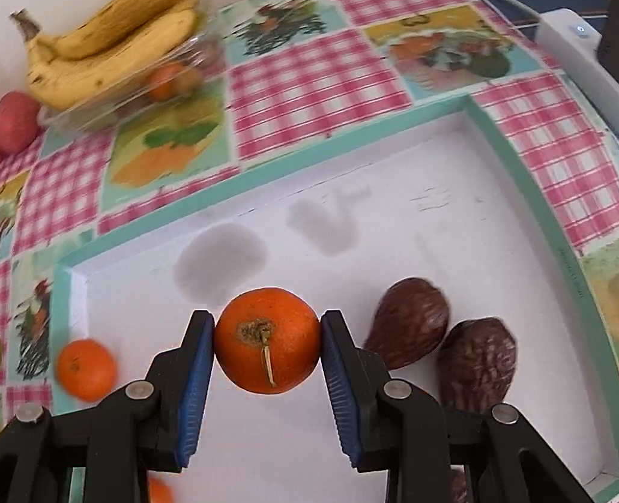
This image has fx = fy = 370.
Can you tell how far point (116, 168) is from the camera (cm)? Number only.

26.9

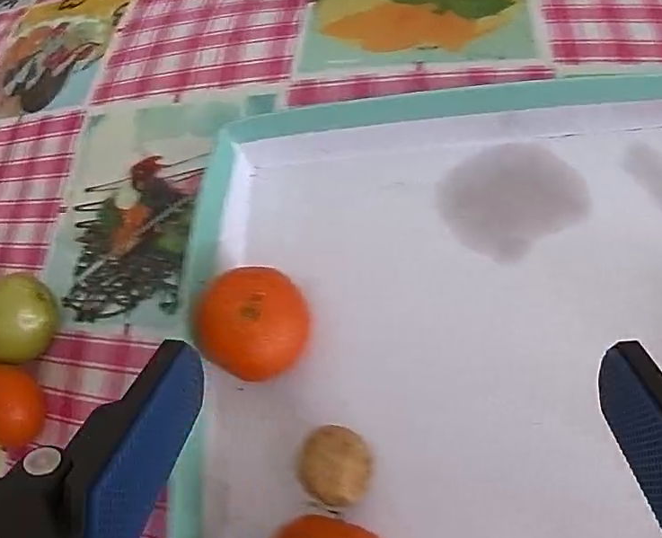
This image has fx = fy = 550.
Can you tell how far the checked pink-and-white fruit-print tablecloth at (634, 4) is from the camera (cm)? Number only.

22.2

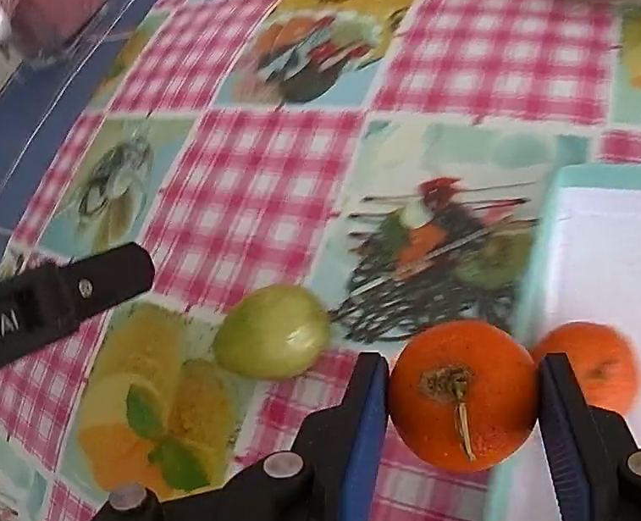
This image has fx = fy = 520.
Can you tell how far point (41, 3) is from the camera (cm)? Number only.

44.9

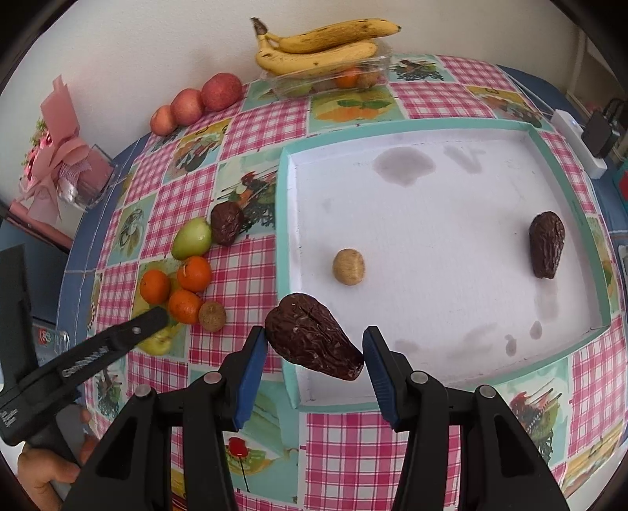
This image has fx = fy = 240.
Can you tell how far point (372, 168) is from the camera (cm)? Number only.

21.2

